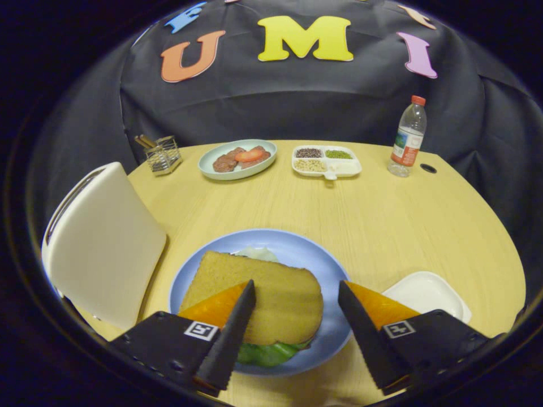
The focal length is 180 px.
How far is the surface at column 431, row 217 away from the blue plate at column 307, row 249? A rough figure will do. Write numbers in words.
Twenty-six centimetres
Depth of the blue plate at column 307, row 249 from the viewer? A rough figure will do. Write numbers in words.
Twenty centimetres
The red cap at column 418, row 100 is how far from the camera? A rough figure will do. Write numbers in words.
Twenty-three centimetres
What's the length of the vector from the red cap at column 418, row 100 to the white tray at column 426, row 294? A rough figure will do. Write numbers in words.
Forty-two centimetres
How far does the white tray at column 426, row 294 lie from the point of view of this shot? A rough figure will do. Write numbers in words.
Thirteen centimetres
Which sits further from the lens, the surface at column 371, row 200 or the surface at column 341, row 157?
The surface at column 341, row 157
